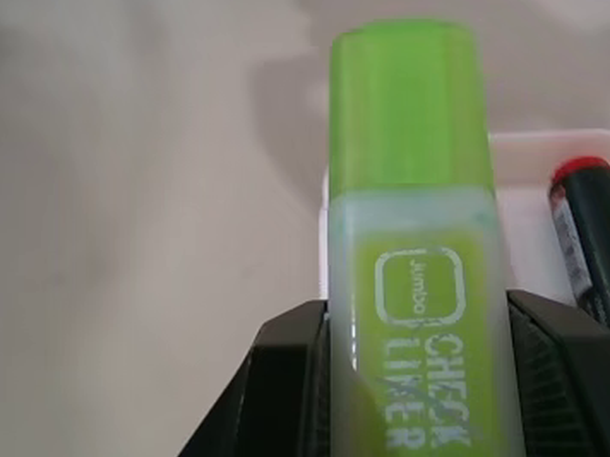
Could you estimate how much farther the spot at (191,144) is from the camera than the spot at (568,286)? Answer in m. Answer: 0.043 m
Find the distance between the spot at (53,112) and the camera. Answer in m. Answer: 0.219 m
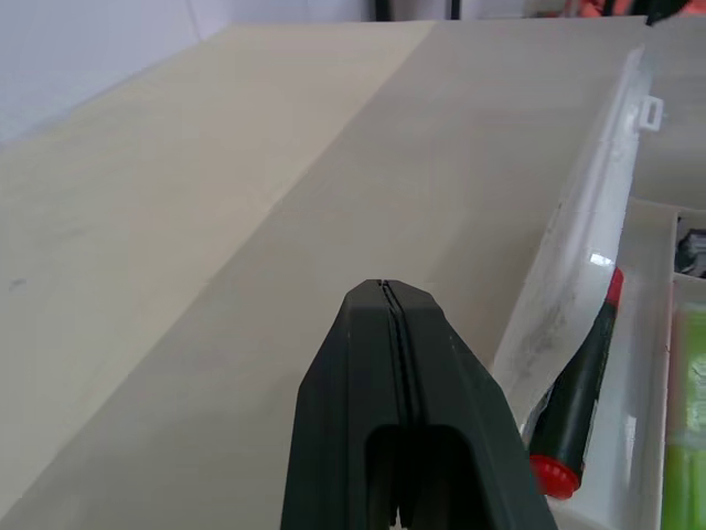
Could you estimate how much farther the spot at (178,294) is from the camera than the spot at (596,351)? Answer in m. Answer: 0.101 m
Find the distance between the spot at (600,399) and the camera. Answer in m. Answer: 0.188 m
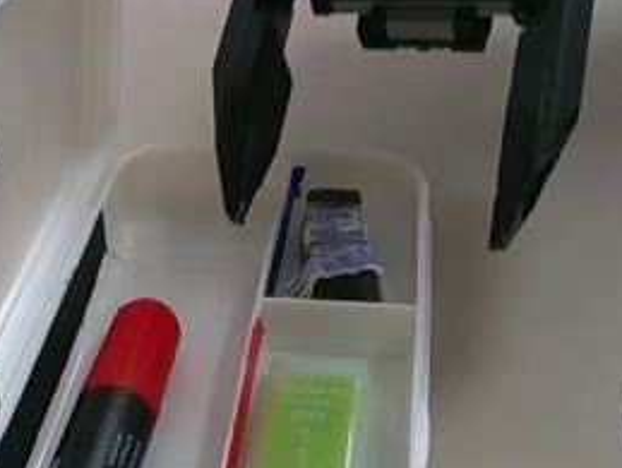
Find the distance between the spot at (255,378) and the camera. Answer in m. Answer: 0.200 m
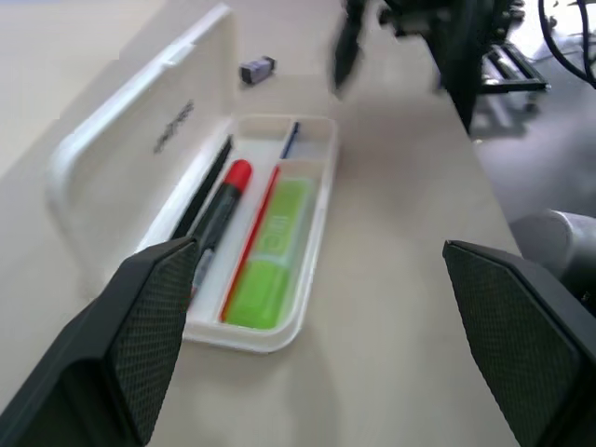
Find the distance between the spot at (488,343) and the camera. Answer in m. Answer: 0.081 m
